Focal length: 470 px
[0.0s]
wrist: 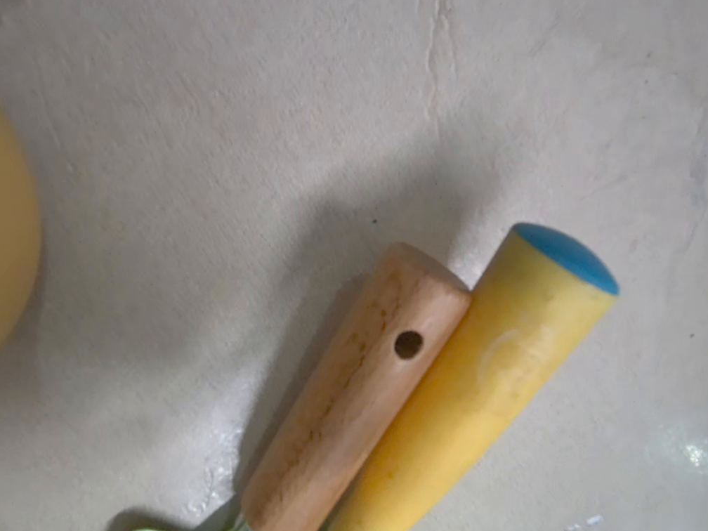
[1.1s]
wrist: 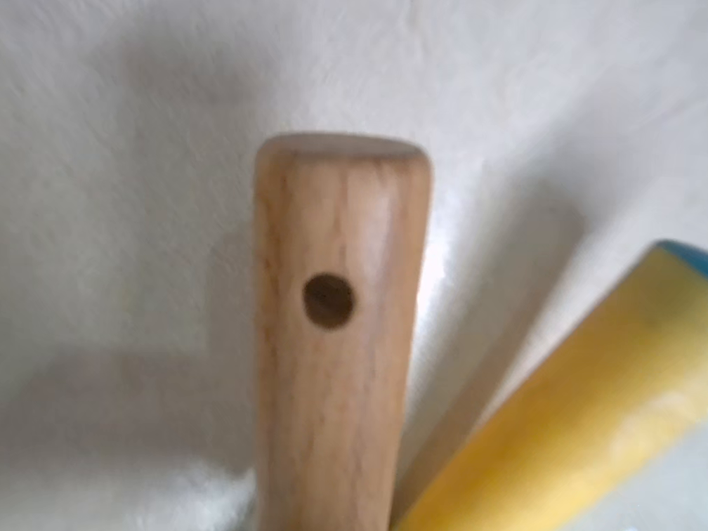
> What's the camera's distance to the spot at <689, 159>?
107 millimeters
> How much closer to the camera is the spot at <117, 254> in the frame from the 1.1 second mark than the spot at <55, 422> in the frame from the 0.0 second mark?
31 millimeters
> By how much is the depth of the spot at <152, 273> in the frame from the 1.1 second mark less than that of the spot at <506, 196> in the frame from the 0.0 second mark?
51 millimeters
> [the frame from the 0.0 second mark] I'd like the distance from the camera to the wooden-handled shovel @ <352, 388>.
105 millimeters
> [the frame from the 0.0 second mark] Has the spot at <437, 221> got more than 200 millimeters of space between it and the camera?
no
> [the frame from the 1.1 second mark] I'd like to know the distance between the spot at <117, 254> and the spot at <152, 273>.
6 millimeters
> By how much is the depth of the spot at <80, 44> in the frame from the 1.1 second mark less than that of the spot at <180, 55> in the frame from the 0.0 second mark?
33 millimeters
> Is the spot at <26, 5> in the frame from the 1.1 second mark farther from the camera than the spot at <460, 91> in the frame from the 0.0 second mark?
no
